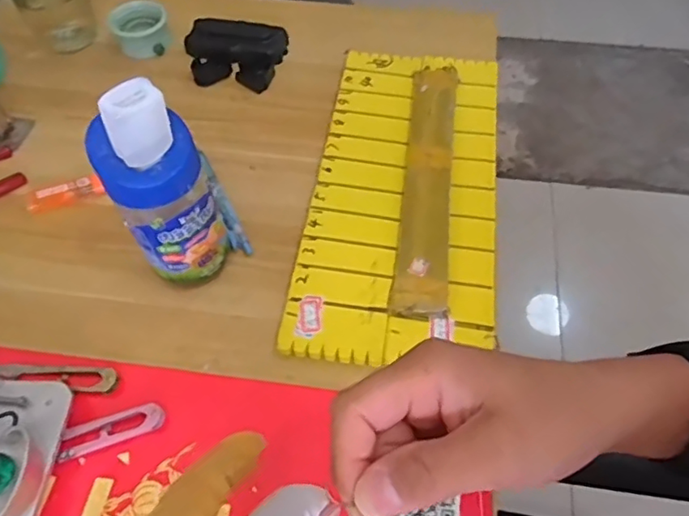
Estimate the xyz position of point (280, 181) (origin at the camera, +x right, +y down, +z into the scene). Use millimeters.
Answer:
(-59, -74, 527)

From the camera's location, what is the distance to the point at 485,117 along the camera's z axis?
54.6 cm

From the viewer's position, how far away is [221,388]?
428mm

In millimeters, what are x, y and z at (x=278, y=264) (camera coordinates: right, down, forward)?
(-54, 4, 476)

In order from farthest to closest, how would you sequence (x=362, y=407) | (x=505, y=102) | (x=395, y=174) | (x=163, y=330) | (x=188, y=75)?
1. (x=505, y=102)
2. (x=188, y=75)
3. (x=395, y=174)
4. (x=163, y=330)
5. (x=362, y=407)

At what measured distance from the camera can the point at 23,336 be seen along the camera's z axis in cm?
45.3

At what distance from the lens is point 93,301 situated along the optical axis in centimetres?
47.4

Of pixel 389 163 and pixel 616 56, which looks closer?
pixel 389 163

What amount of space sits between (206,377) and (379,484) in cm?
23.0

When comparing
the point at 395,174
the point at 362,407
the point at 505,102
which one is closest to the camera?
the point at 362,407

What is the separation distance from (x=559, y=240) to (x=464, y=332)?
976 millimetres

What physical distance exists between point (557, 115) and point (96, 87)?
51.31 inches

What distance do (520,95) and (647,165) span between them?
407 mm

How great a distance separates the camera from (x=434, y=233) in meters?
0.470

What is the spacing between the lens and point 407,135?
1.764 ft

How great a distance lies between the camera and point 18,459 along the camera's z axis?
35.6 centimetres

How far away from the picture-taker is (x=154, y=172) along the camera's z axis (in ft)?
1.182

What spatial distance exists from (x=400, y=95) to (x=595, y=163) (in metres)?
1.076

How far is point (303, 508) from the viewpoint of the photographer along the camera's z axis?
20.8cm

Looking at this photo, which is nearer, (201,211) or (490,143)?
(201,211)

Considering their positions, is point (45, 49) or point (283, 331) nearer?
point (283, 331)

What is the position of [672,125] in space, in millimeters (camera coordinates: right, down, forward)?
(881, -358, 1437)

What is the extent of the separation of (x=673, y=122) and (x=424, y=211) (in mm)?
1295
